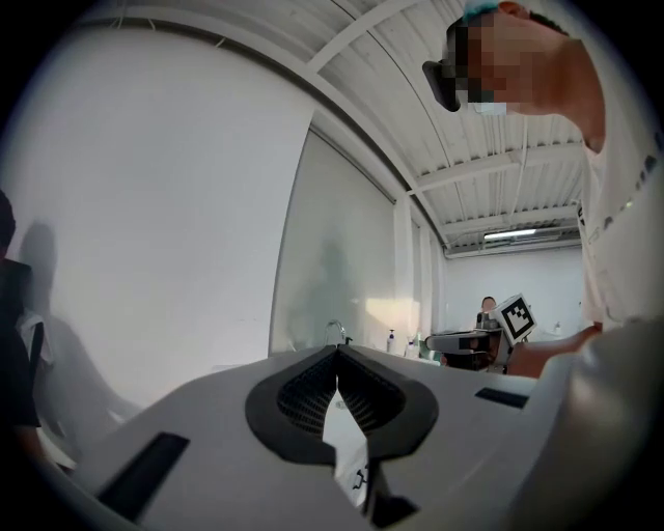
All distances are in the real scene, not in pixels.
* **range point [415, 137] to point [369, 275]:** 168 centimetres
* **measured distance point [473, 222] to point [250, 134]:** 394 centimetres
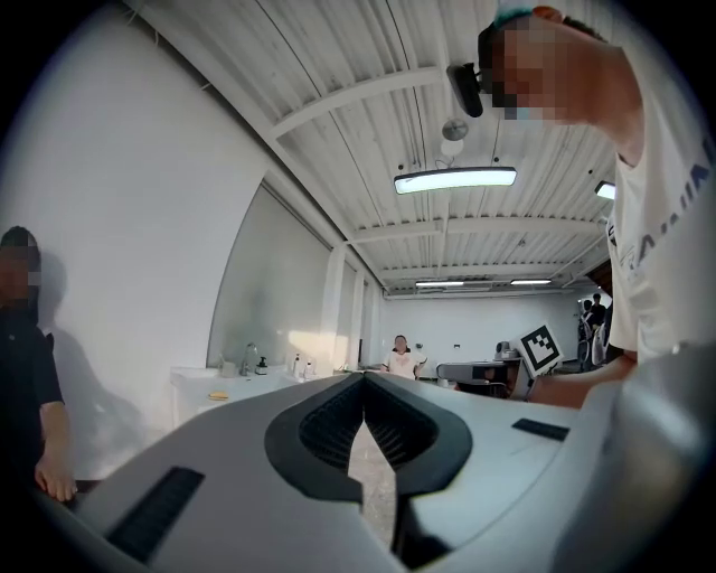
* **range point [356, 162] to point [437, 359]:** 458 centimetres
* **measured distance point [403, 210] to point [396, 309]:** 294 centimetres
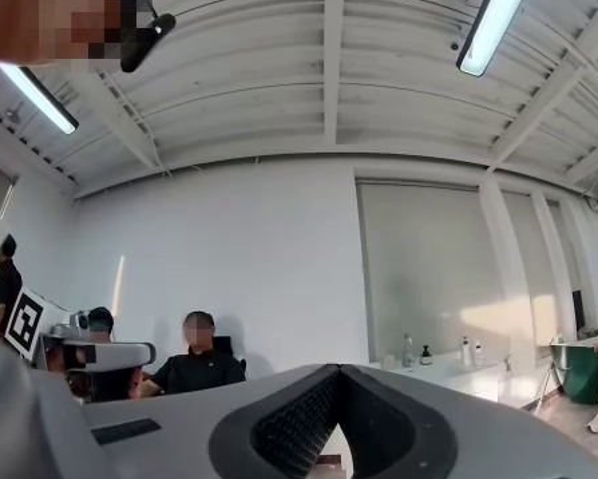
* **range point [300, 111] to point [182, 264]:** 173 centimetres
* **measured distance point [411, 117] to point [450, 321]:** 198 centimetres
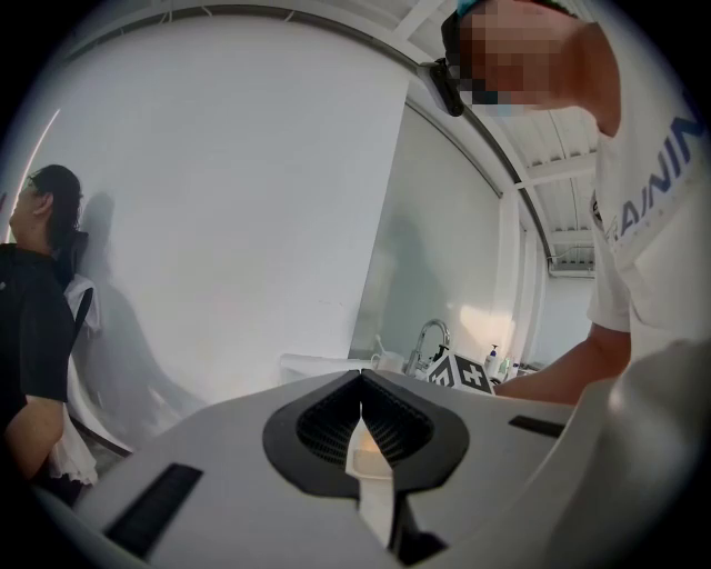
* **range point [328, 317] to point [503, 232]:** 205 centimetres
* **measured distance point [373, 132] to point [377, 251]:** 56 centimetres
